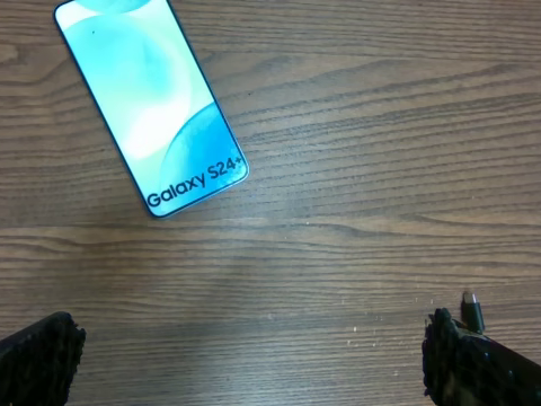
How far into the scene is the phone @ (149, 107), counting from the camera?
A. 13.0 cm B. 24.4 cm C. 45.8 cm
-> B
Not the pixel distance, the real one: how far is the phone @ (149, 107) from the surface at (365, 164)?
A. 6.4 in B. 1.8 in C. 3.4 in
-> A
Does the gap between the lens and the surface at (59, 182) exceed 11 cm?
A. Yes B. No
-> A
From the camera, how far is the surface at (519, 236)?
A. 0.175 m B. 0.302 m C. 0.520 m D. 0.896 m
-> B
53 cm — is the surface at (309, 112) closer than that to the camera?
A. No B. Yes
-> B
